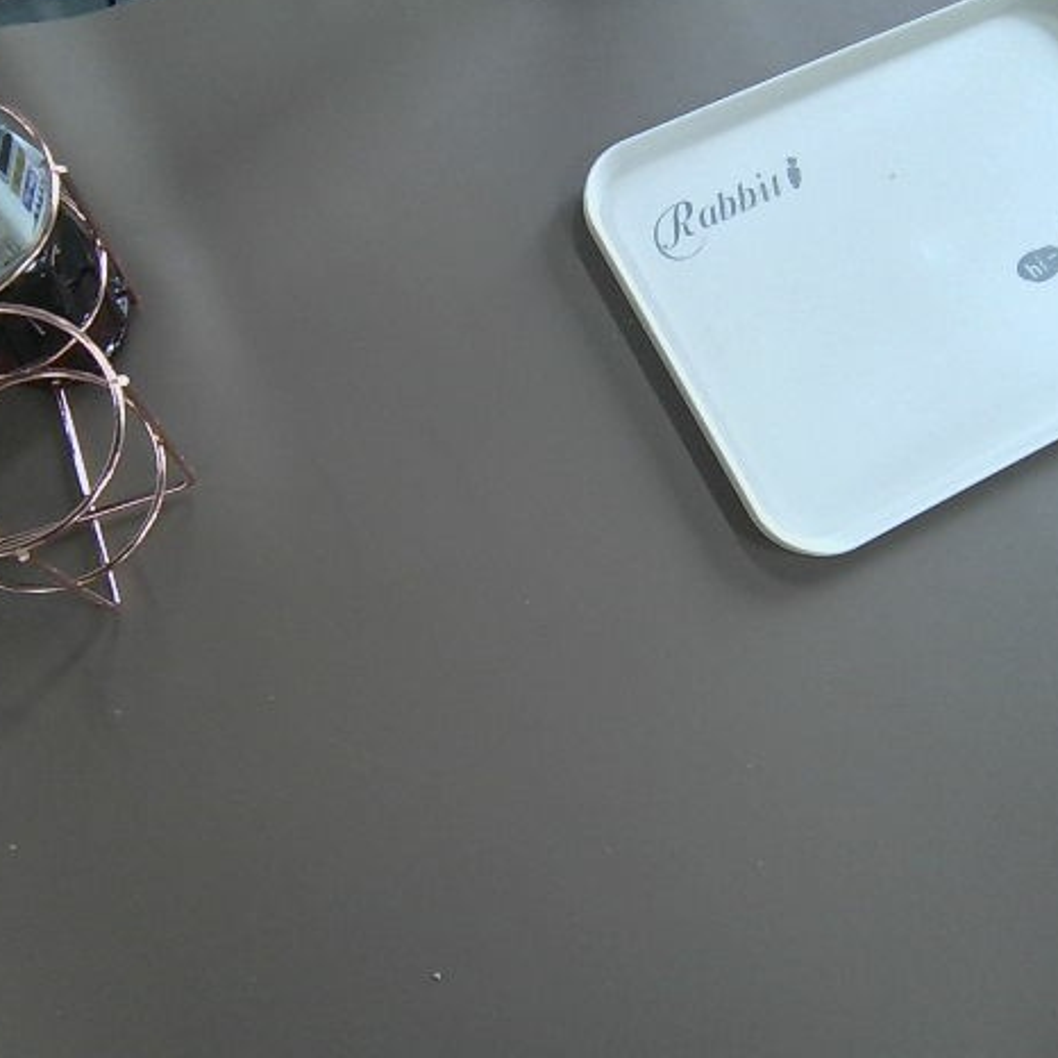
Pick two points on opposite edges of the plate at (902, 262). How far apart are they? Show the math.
Actual span ~ 22.2 cm
Opposite edges: (826, 60), (1035, 448)
Span in pixels = sqrt((1035 - 826)**2 + (448 - 60)**2) = 441 px
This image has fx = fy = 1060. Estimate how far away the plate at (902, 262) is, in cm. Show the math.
Depth = focal length * actual span / span in pixels = 1060 * 22.2 / 441 = 53.4 cm
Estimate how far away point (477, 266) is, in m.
0.500
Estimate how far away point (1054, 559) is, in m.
0.493
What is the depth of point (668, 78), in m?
0.535
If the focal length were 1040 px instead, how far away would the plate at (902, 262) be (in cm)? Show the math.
Depth = focal length * actual span / span in pixels = 1040 * 22.2 / 441 = 52.4 cm
